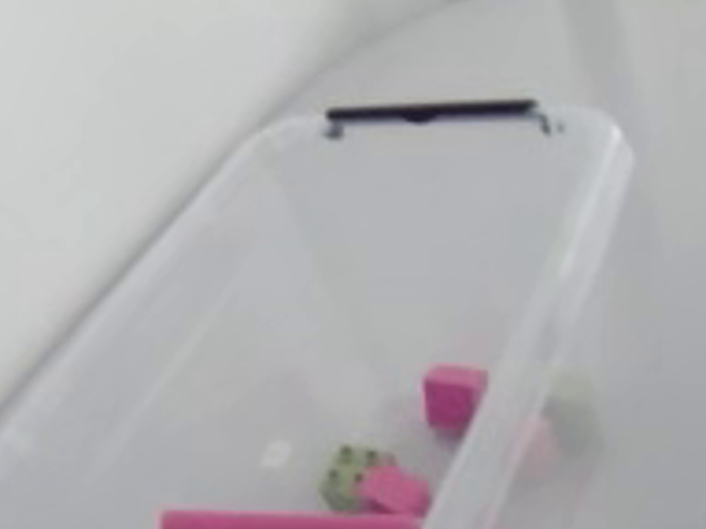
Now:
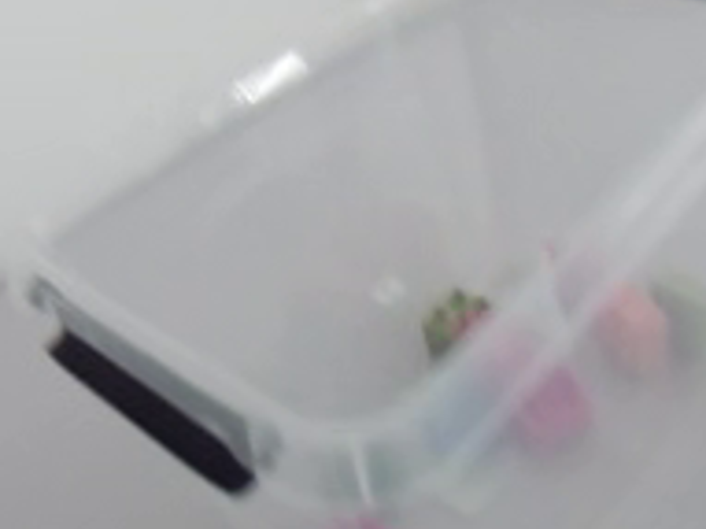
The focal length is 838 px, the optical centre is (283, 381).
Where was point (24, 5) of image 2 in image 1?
out of view
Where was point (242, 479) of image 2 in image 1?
out of view
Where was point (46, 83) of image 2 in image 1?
out of view
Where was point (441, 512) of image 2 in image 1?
out of view
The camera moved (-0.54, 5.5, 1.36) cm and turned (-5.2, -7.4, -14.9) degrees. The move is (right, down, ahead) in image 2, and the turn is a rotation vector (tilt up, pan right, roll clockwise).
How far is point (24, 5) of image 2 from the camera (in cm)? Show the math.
Match in image 1: out of view, so can't triangulate
Depth ≈ 54.2 cm
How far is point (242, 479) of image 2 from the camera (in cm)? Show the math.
Match in image 1: out of view, so can't triangulate
Depth ≈ 20.4 cm
